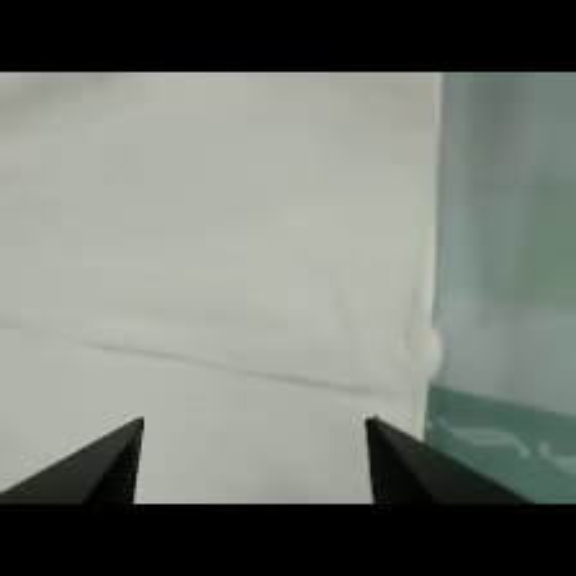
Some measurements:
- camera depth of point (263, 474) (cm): 31.0
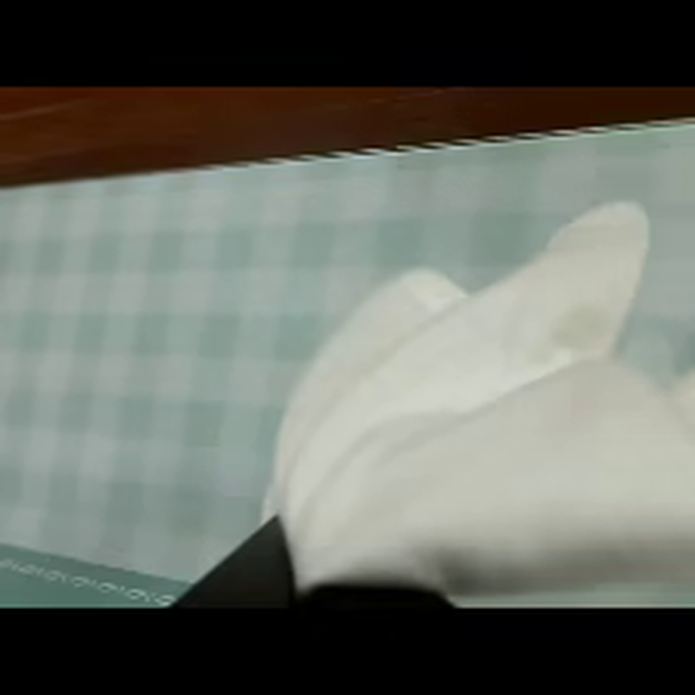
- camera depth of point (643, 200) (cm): 48.0
